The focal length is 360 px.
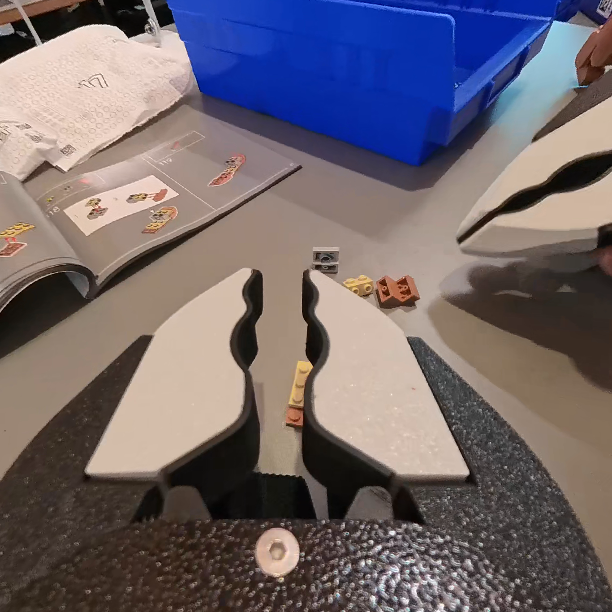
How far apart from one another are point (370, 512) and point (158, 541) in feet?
0.10

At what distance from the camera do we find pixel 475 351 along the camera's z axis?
0.648 feet

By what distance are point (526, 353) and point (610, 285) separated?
0.08 metres

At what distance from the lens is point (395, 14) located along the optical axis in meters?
0.22

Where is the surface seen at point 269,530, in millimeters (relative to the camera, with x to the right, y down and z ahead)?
(-5, 32, 52)

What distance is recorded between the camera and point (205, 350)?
3.43 inches

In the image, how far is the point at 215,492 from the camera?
7.2cm

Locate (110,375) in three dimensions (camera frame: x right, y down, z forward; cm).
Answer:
(-4.4, 1.6, 7.8)

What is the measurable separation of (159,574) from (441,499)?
0.04m

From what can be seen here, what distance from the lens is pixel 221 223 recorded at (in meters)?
0.26

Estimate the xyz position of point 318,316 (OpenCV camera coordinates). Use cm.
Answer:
(0.3, 0.3, 10.1)

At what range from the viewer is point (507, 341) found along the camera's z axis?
20.1 cm

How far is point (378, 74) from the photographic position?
0.849 feet

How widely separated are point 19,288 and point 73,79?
30.9 cm

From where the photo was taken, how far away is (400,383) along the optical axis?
0.268 feet

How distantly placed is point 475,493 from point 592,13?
924 mm

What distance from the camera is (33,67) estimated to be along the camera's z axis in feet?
1.18
